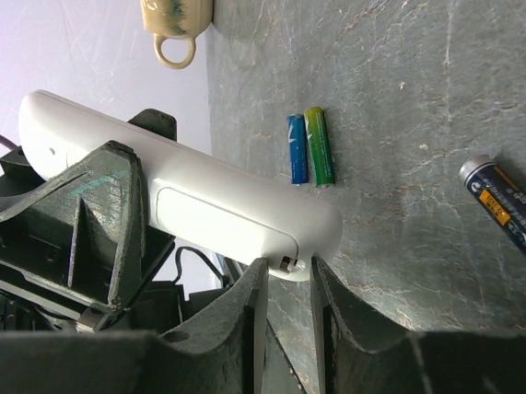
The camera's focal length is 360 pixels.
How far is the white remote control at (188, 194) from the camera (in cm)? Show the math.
Physical span ≈ 13.8 cm
Edge pixels: (19, 125), (334, 253)
Span in the image = √((334 − 19)² + (253 − 125)²) = 340 px
Depth = focal length × physical span ÷ span in the image = 360 × 13.8 ÷ 340 = 14.6 cm
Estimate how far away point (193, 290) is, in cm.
71.1
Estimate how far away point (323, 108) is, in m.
0.20
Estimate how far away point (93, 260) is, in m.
0.17
